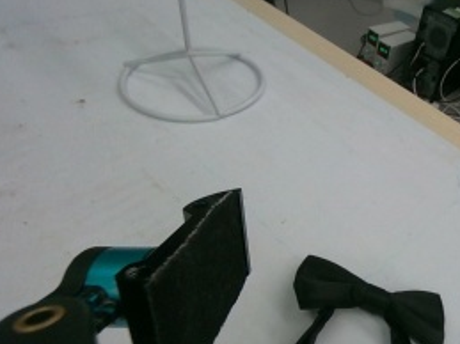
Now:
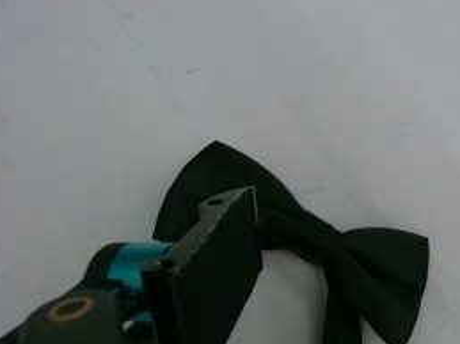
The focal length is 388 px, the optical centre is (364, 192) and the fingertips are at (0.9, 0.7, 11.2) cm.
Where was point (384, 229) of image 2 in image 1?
[413, 291]
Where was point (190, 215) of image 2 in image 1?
[307, 291]
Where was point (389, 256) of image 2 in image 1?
[420, 304]
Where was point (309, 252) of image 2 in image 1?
[376, 306]
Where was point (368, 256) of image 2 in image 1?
[408, 305]
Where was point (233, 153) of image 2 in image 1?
[324, 257]
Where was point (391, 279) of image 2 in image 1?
[424, 317]
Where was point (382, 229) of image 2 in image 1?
[412, 291]
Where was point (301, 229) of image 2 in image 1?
[369, 293]
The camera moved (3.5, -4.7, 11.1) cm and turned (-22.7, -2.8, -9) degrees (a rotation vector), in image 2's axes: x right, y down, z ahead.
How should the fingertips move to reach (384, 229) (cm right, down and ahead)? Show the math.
Match in image 1: (413, 291)
Lens distortion: small
Corrected for the turn = (413, 291) rotated by (22.7, 2.8, 9) degrees = (427, 143)
Disparity in y = 143 - 229 = -86 px
Pixels from centre = 143 - 192 = -49 px
Depth = (focal length * move down - pixels from centre * move ahead) / disparity = (388 * (-4.7) - (-49) * 11.1) / (-86) = (-1823.6 - (-543.9)) / (-86) = -1279.7 / (-86) = 14.9 cm
Right of the camera = (x - centre x) * depth / focal length = (384 - 364) * 14.9 / 388 = 0.8 cm
Down from the camera = (y - centre y) * depth / focal length = (229 - 192) * 14.9 / 388 = 1.4 cm
Offset = (right, down, depth) - fingertips = (0.8, 1.4, 14.9) - (0.9, 0.7, 11.2) = (-0.1, 0.7, 3.7) cm
Would closing now pinch that exact spot? no
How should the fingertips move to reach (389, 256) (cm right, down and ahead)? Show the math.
Match in image 1: (420, 304)
Lens distortion: small
Corrected for the turn = (420, 304) rotated by (22.7, 2.8, 9) degrees = (431, 157)
Disparity in y = 157 - 256 = -99 px
Pixels from centre = 157 - 192 = -35 px
Depth = (focal length * move down - pixels from centre * move ahead) / disparity = (388 * (-4.7) - (-35) * 11.1) / (-99) = (-1823.6 - (-388.5)) / (-99) = -1435.1 / (-99) = 14.5 cm
Right of the camera = (x - centre x) * depth / focal length = (389 - 364) * 14.5 / 388 = 0.9 cm
Down from the camera = (y - centre y) * depth / focal length = (256 - 192) * 14.5 / 388 = 2.4 cm
Offset = (right, down, depth) - fingertips = (0.9, 2.4, 14.5) - (0.9, 0.7, 11.2) = (0.0, 1.7, 3.3) cm
Would closing now pinch that exact spot? no
